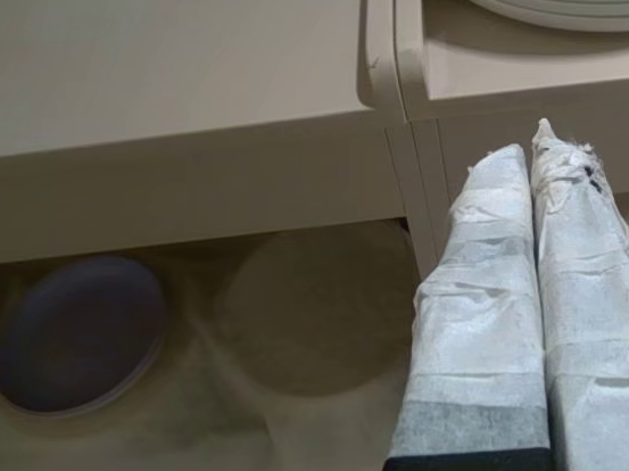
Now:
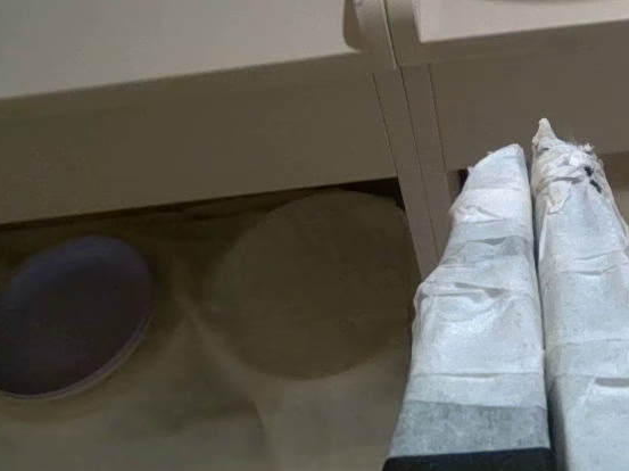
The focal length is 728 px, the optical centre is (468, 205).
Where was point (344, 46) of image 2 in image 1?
[357, 103]
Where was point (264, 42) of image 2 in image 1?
[283, 98]
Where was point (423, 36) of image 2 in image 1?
[432, 94]
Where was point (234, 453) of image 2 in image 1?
[245, 468]
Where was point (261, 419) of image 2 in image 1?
[270, 435]
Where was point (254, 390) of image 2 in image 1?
[264, 408]
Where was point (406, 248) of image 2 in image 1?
[410, 269]
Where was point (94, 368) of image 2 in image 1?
[110, 385]
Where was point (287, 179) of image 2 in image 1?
[302, 220]
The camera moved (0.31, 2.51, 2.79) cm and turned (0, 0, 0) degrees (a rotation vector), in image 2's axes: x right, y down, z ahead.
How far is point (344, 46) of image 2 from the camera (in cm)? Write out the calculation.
Match in image 1: (357, 103)
Lens distortion: small
Corrected for the turn = (357, 103) rotated by (0, 0, 0) degrees = (357, 103)
Disparity in y = 103 - 46 = 57 px
Pixels from centre = 103 - 205 = -102 px
Depth = (focal length × move down - pixels from centre × move ahead) / disparity = (728 × 2.51 - (-102) × 2.79) / 57 = (1827.28 - (-284.58)) / 57 = 2111.86 / 57 = 37.1 cm
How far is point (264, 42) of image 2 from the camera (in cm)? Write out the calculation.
Match in image 1: (283, 98)
Lens distortion: small
Corrected for the turn = (283, 98) rotated by (0, 0, 0) degrees = (283, 98)
Disparity in y = 98 - 42 = 56 px
Pixels from centre = 98 - 205 = -107 px
Depth = (focal length × move down - pixels from centre × move ahead) / disparity = (728 × 2.51 - (-107) × 2.79) / 56 = (1827.28 - (-298.53)) / 56 = 2125.81 / 56 = 38.0 cm
